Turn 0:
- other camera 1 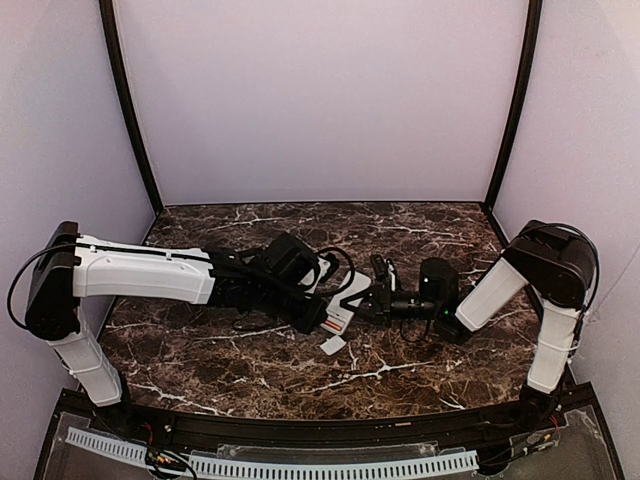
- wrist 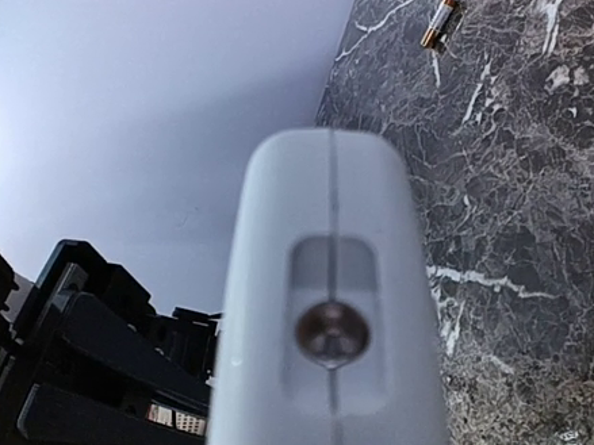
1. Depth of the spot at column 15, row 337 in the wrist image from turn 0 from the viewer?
0.145 metres
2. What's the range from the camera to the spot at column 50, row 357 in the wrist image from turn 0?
0.140 metres
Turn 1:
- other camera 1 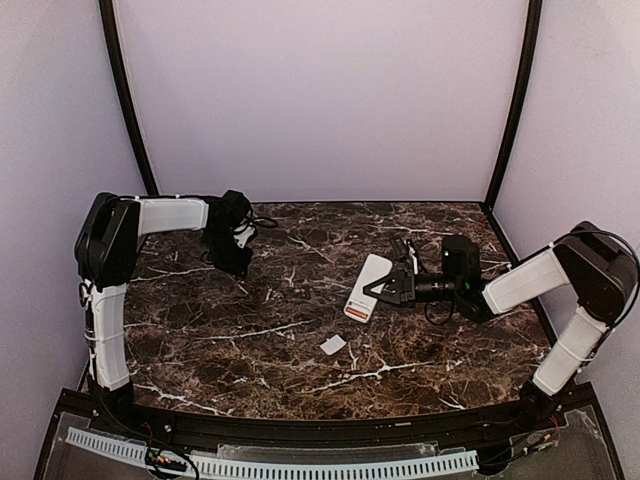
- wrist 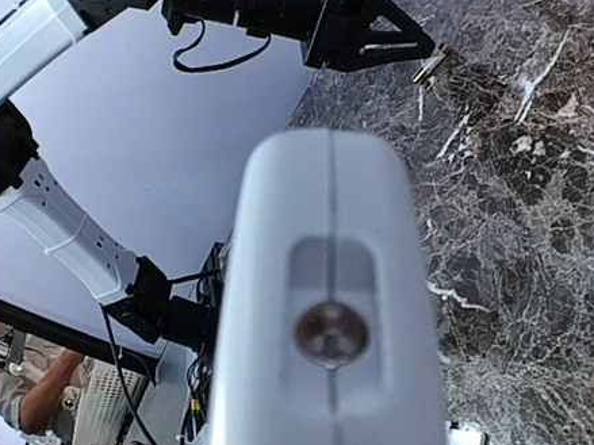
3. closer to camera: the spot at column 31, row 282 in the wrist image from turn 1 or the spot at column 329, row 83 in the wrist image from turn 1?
the spot at column 329, row 83 in the wrist image from turn 1
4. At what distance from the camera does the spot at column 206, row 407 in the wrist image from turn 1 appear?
0.518 metres
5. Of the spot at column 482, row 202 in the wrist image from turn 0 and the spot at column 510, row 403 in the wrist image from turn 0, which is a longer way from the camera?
the spot at column 482, row 202 in the wrist image from turn 0
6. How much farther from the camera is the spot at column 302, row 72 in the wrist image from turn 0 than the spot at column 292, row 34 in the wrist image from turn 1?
0.345 metres
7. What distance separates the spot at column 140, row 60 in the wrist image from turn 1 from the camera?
0.666 metres
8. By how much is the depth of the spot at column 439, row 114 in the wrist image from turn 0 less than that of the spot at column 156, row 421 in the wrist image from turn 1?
0.426 metres
